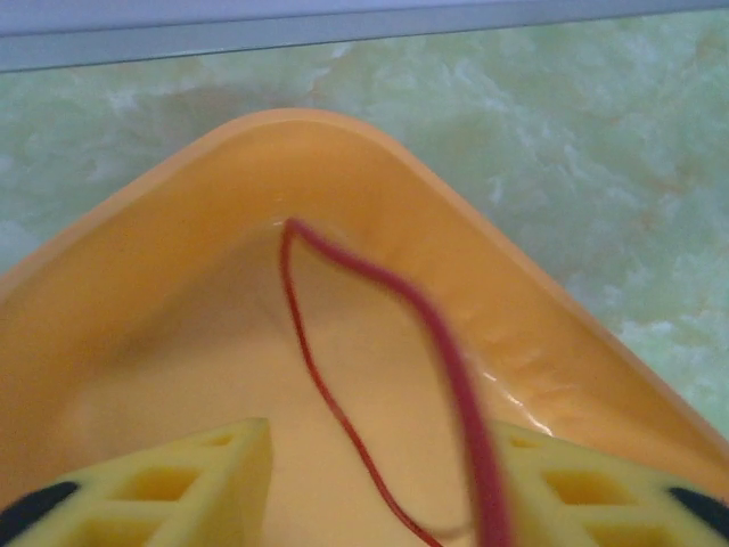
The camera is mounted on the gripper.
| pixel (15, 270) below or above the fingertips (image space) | above |
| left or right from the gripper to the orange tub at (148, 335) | left |
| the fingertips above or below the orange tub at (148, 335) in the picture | below |
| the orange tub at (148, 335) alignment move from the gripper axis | left by 3.5 inches, down by 1.4 inches |
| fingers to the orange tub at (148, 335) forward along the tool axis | 2.8 inches |
